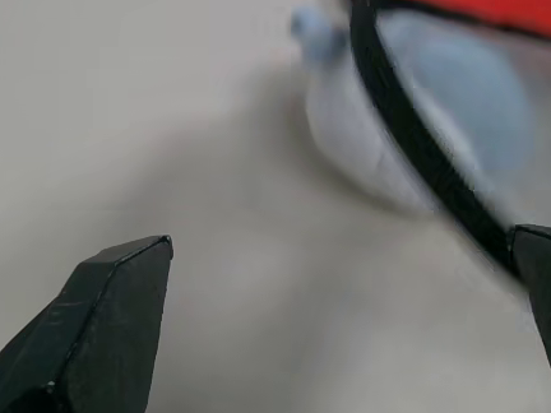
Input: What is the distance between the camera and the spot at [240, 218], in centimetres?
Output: 18.4cm
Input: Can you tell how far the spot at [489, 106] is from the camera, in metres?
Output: 0.162m
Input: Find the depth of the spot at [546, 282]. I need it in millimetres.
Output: 89mm
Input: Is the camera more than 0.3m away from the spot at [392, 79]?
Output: No
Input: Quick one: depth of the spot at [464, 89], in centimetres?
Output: 15.9cm
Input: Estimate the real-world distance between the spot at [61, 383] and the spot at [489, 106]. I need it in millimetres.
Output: 150mm
